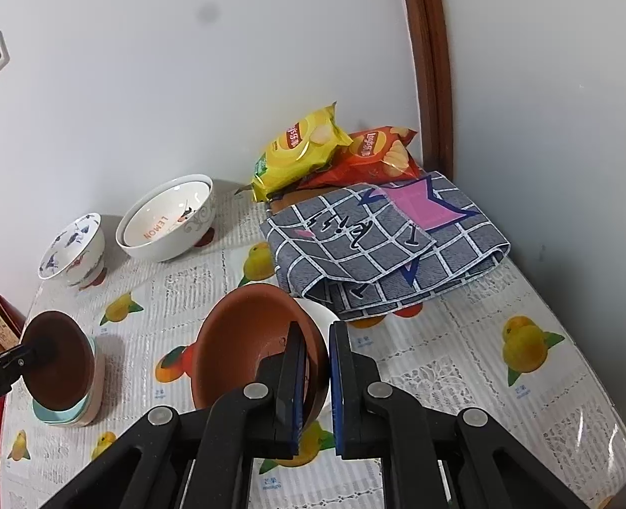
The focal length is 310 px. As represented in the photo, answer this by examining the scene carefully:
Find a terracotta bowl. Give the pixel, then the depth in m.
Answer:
(251,342), 0.139 m

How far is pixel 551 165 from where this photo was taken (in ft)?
1.064

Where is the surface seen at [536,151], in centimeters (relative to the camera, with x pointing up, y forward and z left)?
(15.0, 34.6, -32.5)

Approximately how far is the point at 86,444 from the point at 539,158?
73.3 centimetres

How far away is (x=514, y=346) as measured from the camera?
0.253 meters

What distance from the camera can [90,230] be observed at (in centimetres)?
53.4

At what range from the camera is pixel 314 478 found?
0.217 metres

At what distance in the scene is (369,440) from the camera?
65mm

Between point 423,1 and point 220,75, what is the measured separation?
1.280ft

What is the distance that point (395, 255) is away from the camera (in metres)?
0.339

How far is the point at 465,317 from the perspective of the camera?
29.3 centimetres

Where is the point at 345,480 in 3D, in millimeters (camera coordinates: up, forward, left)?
(-192, 211, -27)

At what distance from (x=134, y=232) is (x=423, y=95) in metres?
0.610

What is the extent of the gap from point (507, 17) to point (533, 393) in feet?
1.523

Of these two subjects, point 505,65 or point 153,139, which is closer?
point 505,65

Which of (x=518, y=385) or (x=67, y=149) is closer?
(x=518, y=385)

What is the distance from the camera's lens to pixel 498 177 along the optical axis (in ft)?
1.516

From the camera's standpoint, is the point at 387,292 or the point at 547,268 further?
the point at 547,268
